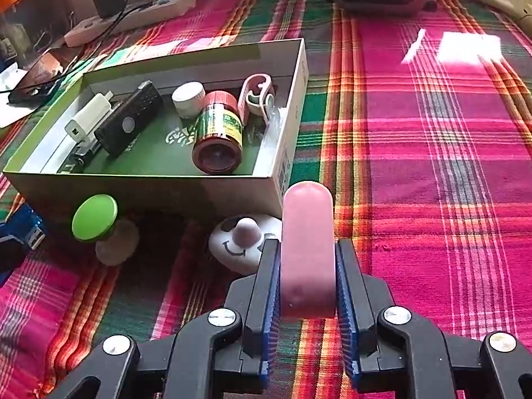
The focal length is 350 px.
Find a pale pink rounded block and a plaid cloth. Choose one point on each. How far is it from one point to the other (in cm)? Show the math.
Pale pink rounded block: pixel (307, 221), depth ≈ 11.5 cm
Plaid cloth: pixel (476, 188), depth ≈ 18.6 cm
Offset across the image ≈ 10.1 cm
Depth offset = 18.6 − 11.5 = 7.1 cm
Straight-line distance = √(offset across the image² + depth offset²) = √(10.1² + 7.1²) = 12.3 cm
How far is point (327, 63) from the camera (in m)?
0.305
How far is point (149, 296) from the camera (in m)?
0.166
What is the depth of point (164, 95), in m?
0.301
